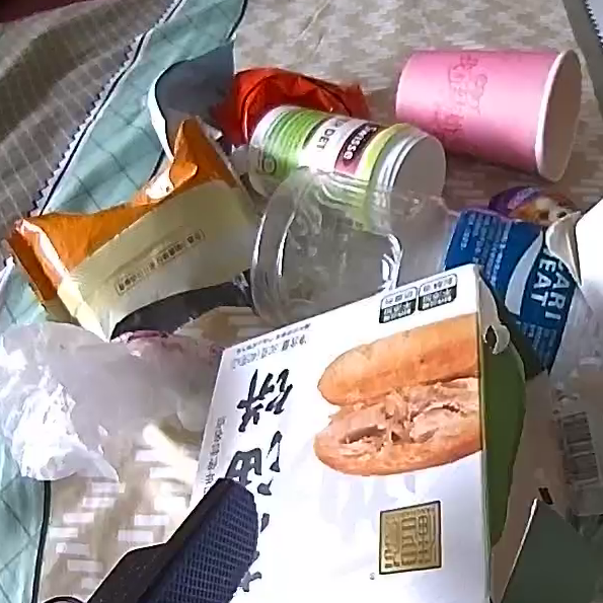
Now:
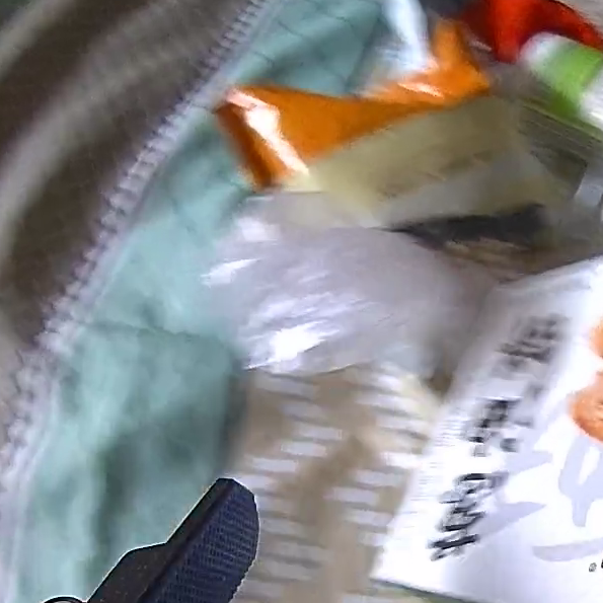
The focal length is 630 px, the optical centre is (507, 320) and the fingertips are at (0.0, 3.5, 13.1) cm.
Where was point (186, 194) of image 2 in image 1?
[21, 309]
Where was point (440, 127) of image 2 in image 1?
[158, 222]
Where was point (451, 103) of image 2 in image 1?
[168, 199]
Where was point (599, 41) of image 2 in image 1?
[340, 97]
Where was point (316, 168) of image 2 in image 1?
[76, 277]
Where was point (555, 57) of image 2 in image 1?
[275, 129]
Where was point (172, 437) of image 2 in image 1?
[11, 506]
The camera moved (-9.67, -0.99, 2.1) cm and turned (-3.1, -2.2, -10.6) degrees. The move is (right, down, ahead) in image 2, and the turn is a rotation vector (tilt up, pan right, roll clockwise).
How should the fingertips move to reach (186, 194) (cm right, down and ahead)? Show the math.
Match in image 1: (21, 309)
Lens distortion: too large to triangulate
Depth by eye ~ 23.0 cm
Right of the camera ~ -13.1 cm
Down from the camera ~ -5.2 cm
Offset = (right, down, depth) - fingertips = (-13.1, -5.2, 23.0) - (0.0, 3.5, 13.1) = (-13.1, -8.7, 9.9) cm
Between the fingers? no
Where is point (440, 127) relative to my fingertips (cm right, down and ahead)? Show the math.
Match in image 1: (158, 222)
Lens distortion: too large to triangulate
Depth by eye ~ 21.0 cm
Right of the camera ~ -2.3 cm
Down from the camera ~ -6.7 cm
Offset = (right, down, depth) - fingertips = (-2.3, -6.7, 21.0) - (0.0, 3.5, 13.1) = (-2.3, -10.2, 7.9) cm
Between the fingers? no
